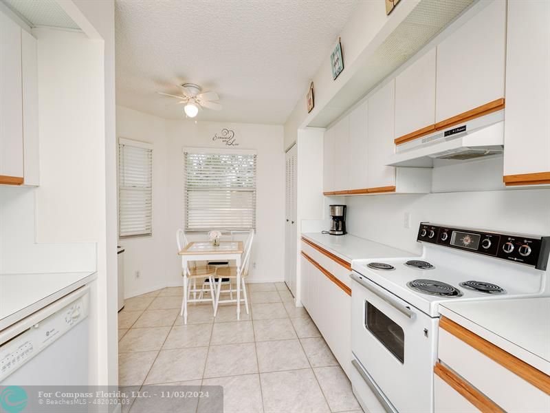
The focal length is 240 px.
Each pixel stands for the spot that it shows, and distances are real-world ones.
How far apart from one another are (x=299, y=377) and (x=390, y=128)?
198 centimetres

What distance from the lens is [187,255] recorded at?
104 inches

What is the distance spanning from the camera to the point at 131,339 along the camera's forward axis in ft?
7.72

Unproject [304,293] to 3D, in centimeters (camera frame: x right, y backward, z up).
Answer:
(35, -288, -105)

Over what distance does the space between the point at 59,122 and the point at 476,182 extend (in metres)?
2.43

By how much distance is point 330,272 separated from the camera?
2.05 m

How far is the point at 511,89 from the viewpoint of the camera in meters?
0.88

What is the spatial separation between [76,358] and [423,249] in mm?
2193

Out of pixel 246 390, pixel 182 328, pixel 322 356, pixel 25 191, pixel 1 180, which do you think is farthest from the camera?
pixel 182 328

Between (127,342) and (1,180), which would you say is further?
(127,342)

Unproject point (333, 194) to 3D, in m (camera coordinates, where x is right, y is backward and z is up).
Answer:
(0.67, -2.73, 0.14)

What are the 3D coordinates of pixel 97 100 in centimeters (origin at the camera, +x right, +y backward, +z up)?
(-102, -136, 61)

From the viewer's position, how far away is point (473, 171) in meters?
1.40

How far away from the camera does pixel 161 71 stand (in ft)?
7.89

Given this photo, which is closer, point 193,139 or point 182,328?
point 182,328

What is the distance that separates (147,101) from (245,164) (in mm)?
1608

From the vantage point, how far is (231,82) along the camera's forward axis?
263 centimetres

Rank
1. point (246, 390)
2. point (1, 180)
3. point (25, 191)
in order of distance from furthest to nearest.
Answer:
point (246, 390)
point (25, 191)
point (1, 180)

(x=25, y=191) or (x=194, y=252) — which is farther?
(x=194, y=252)

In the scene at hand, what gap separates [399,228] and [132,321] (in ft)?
9.81

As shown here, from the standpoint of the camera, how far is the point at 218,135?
392 centimetres

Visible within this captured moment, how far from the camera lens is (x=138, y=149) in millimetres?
3459

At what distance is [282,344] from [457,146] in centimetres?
213
